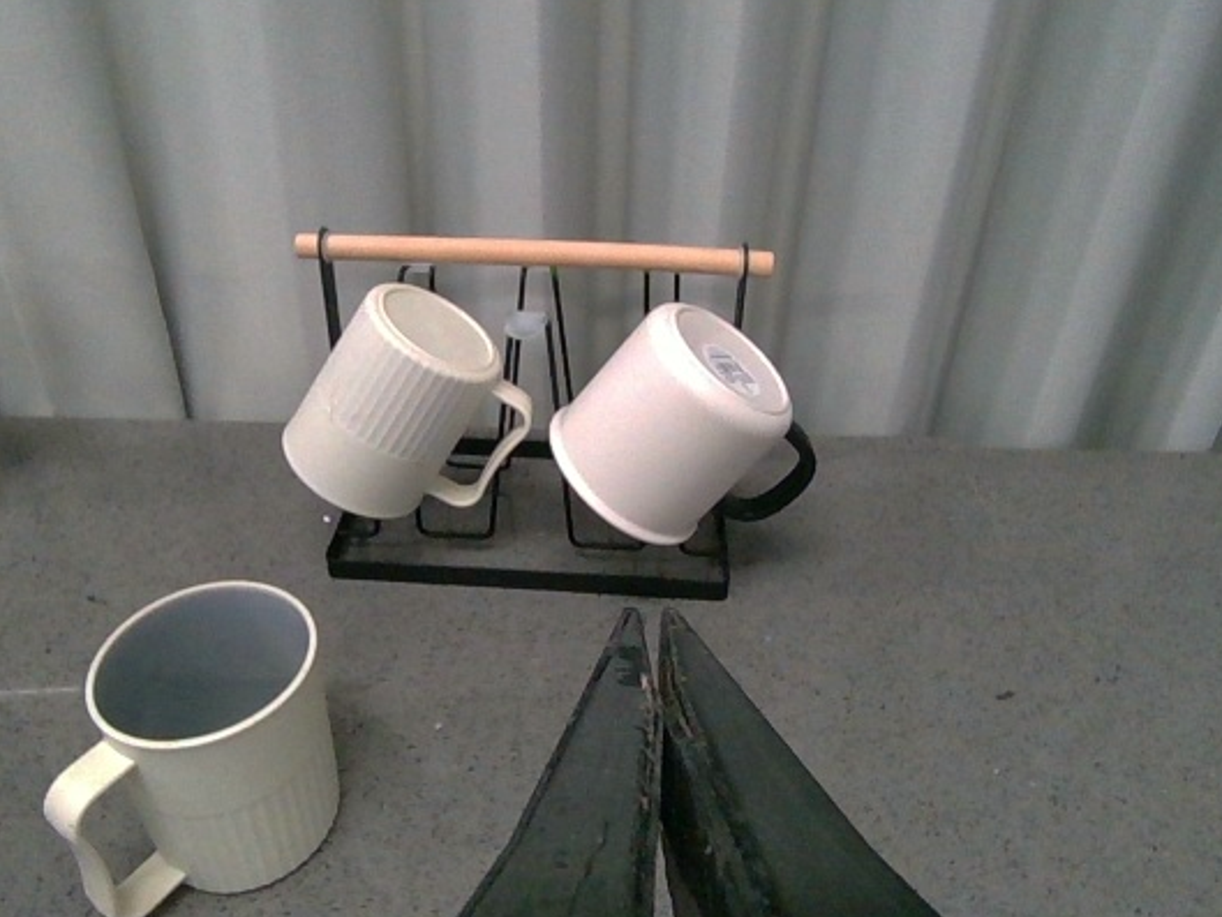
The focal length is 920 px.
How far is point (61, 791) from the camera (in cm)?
30.0
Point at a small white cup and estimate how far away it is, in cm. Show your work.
Location: (209, 712)
Edges: (148, 607), (229, 893)
Size in the image = sqrt((229 - 148)^2 + (893 - 607)^2) = 297 px
Real size ≈ 11.5 cm
Depth = focal length * real size / size in the image = 920 * 11.5 / 297 = 35.6 cm
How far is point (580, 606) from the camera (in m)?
0.50
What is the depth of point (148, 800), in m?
0.32
